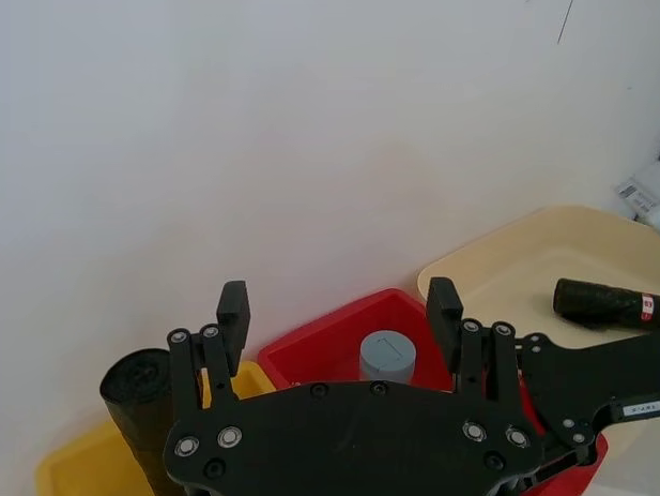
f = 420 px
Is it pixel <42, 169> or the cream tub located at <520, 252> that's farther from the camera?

Looks like the cream tub located at <520, 252>.

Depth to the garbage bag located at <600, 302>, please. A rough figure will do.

It's about 48 cm away.

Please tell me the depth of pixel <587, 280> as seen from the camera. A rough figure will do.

Somewhere near 56 cm.

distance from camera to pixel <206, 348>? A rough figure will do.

15 cm, roughly.

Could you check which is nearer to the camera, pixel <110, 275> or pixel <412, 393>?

Pixel <412, 393>, I think.

